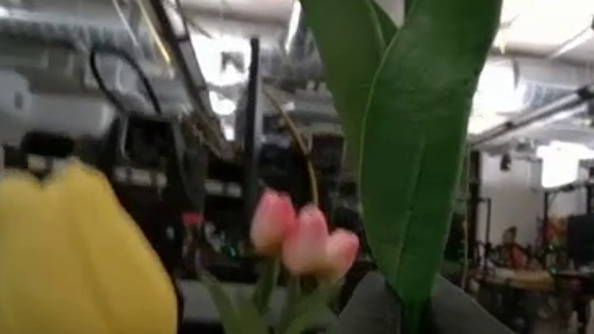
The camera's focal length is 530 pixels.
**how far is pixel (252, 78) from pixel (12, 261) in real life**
2.9 feet

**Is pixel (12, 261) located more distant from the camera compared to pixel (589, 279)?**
no

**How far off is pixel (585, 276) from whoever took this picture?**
14.0 feet

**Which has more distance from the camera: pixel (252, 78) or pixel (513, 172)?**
pixel (513, 172)

